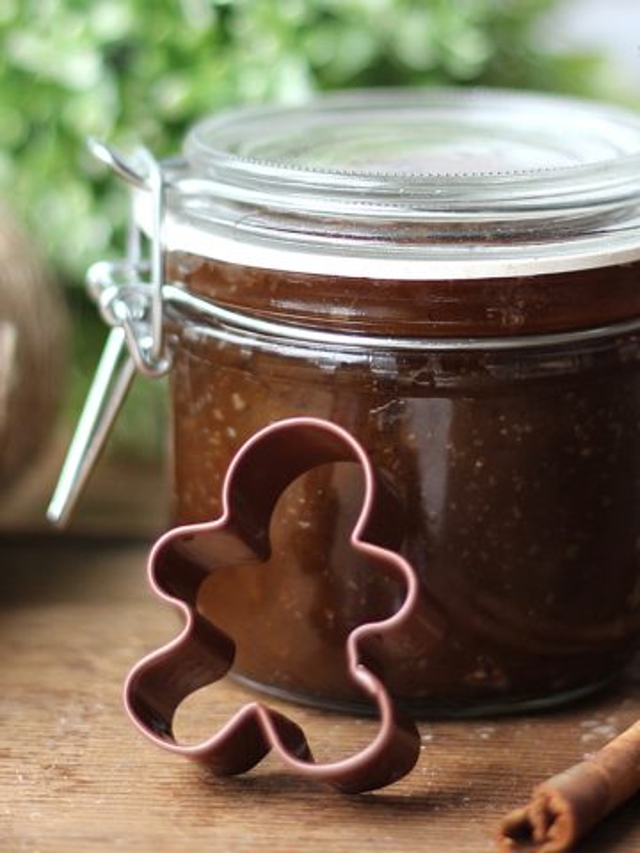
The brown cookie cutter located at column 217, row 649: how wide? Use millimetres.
47 millimetres wide.
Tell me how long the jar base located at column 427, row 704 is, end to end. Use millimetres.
74 millimetres.
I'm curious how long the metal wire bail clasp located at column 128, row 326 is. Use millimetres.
Roughly 77 millimetres at its longest.
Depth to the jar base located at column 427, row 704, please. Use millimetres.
The jar base located at column 427, row 704 sits about 454 millimetres away.
